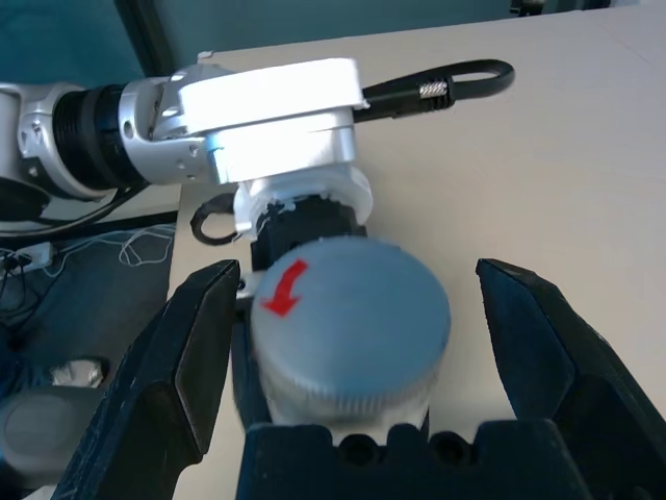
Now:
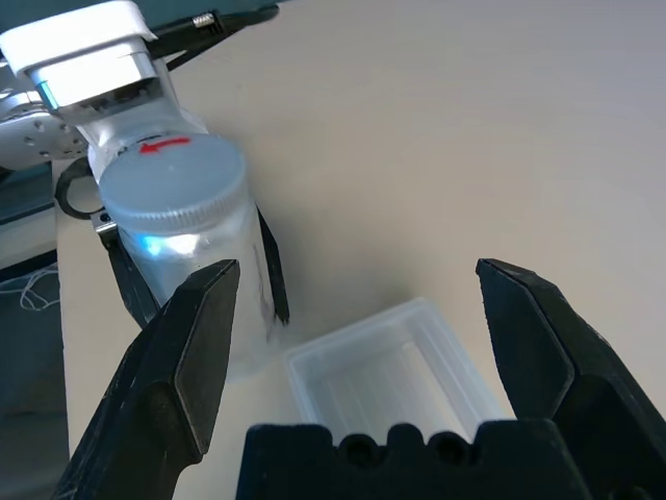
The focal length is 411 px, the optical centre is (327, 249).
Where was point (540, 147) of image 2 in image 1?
out of view
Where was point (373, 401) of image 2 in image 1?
out of view
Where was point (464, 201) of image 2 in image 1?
[621, 306]
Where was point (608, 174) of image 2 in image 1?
out of view
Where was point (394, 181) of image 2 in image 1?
[536, 259]
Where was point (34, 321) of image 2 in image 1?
[126, 275]
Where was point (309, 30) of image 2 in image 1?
[462, 58]
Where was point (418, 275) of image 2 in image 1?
hidden
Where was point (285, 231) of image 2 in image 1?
hidden
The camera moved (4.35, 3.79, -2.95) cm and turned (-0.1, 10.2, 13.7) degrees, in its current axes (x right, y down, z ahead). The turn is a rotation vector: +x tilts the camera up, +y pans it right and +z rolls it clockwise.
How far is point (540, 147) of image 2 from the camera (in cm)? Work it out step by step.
In image 1: out of view, so can't triangulate
Depth ~ 39.6 cm
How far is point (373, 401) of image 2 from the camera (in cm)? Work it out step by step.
In image 1: out of view, so can't triangulate
Depth ~ 26.4 cm
